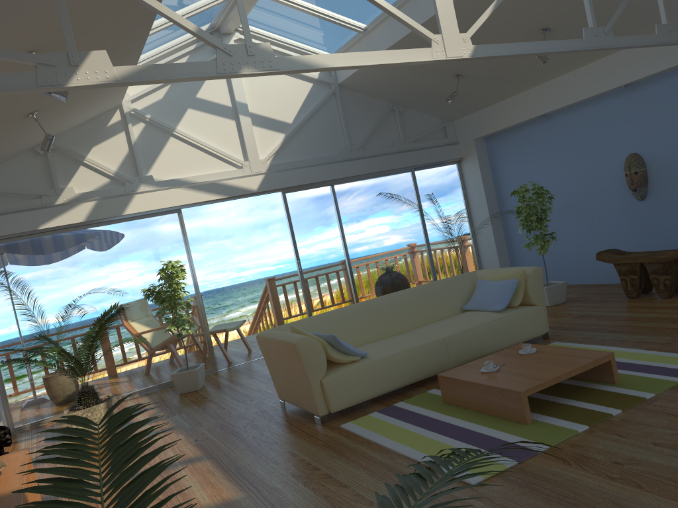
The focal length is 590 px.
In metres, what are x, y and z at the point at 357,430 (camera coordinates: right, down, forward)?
(0.12, 1.16, 3.86)

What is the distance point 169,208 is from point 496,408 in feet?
15.0

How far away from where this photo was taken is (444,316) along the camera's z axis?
212 inches

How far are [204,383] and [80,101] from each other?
3153mm

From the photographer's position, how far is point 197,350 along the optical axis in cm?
690

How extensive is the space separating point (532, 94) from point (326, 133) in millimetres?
2660

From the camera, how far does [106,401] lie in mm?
5385

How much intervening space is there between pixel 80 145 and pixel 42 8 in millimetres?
3327

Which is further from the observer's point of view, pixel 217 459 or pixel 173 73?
pixel 217 459

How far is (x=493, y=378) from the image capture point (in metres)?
3.67

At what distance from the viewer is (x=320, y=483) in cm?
319

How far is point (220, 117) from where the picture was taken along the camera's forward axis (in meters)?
7.18

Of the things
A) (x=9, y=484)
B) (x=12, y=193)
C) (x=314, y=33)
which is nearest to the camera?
(x=9, y=484)

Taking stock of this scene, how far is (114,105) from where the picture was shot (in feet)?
21.4

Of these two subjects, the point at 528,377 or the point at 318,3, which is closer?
the point at 528,377

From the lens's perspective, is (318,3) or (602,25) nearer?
(602,25)

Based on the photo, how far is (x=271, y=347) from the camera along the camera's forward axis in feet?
14.9

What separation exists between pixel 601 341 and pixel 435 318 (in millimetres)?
1384

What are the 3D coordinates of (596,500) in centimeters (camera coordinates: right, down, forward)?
(107, 102, 243)

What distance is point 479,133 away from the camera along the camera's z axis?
27.2ft

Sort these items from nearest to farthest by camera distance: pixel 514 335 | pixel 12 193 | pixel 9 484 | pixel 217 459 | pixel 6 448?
pixel 9 484
pixel 217 459
pixel 514 335
pixel 6 448
pixel 12 193

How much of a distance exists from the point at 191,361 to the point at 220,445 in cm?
281

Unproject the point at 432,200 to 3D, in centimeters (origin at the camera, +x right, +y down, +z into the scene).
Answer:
(135, -78, 854)
